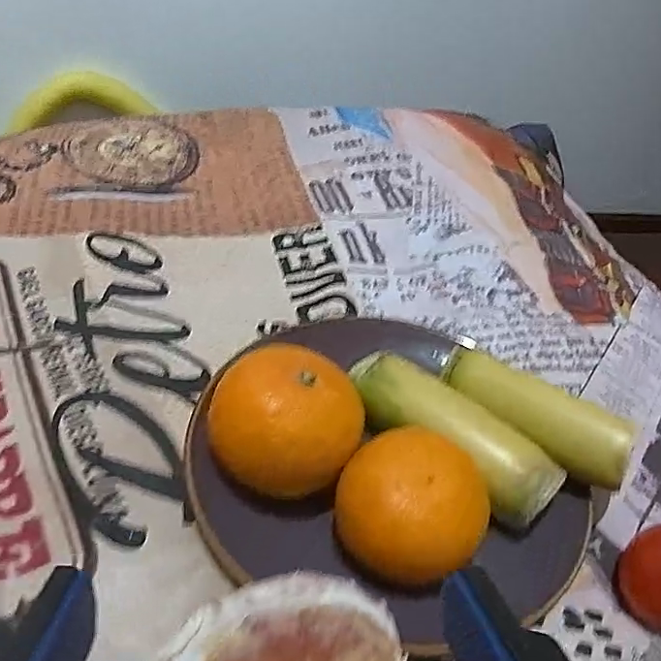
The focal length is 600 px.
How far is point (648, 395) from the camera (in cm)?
33.3
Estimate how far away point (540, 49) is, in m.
1.25
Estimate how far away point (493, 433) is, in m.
0.26
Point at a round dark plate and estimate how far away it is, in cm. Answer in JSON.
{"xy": [257, 537], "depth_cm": 24.5}
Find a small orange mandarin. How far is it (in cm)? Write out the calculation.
Position in the image: (283, 419)
Endpoints: (220, 378), (346, 462)
Size in the image = √((346 - 220)² + (462 - 378)²) = 151 px
Physical size ≈ 6.2 cm
Distance = focal length × physical size / size in the image = 600 × 6.2 / 151 = 24.6 cm
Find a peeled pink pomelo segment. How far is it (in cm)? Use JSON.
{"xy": [289, 637], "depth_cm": 19.2}
